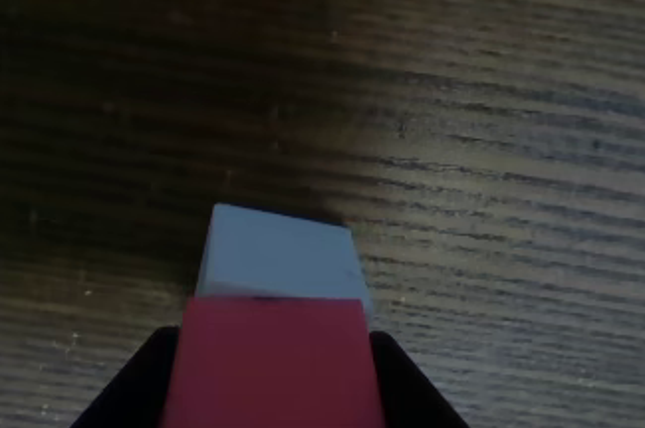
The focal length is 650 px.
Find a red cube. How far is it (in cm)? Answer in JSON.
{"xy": [270, 409], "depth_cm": 7.3}
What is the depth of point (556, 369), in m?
0.131
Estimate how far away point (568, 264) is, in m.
0.124
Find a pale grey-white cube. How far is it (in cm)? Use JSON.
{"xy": [274, 256], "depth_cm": 10.5}
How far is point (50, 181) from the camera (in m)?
0.116
